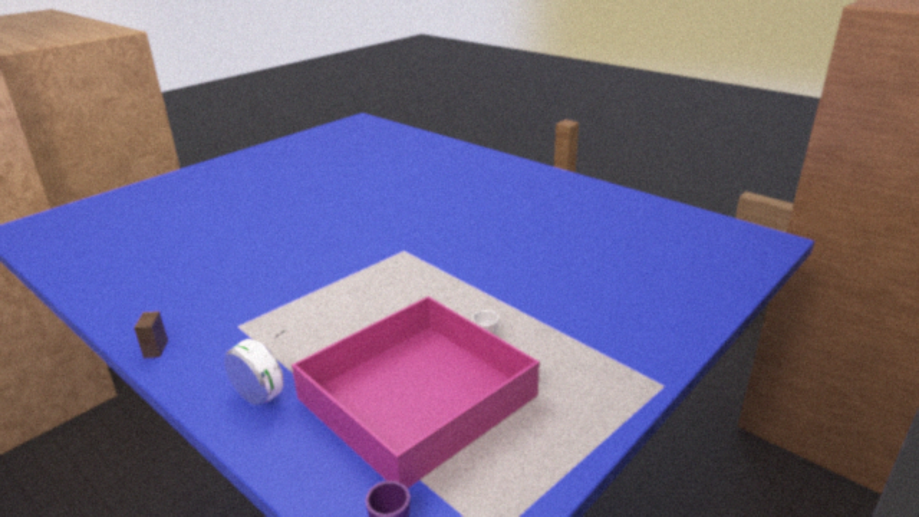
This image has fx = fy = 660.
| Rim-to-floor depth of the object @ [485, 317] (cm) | 2.0 centimetres |
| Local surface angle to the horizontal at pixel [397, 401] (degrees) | 0 degrees |
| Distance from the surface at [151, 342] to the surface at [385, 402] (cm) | 37.0 centimetres |
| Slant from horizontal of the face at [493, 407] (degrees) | 90 degrees |
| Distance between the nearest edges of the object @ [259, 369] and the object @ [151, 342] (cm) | 14.9 centimetres |
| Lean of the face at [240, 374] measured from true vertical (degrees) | 0 degrees |
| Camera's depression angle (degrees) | 29 degrees |
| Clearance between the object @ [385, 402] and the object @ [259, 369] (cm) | 1.3 centimetres |
